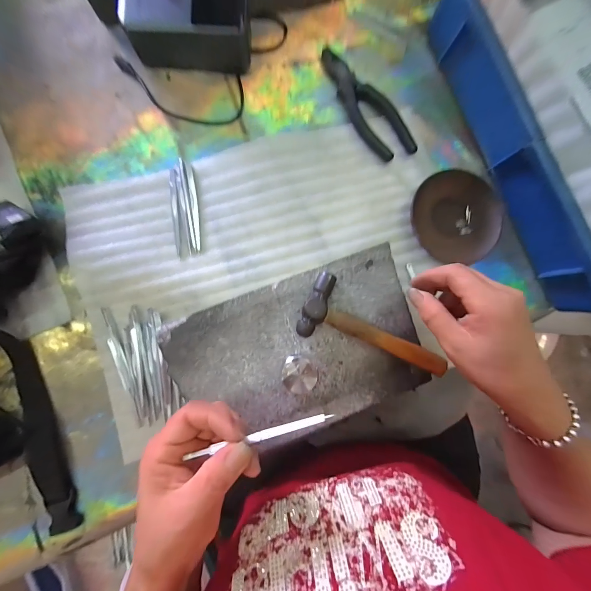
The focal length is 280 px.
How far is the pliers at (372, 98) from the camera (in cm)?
34.9
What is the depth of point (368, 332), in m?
0.266
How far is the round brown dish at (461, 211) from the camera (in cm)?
35.3
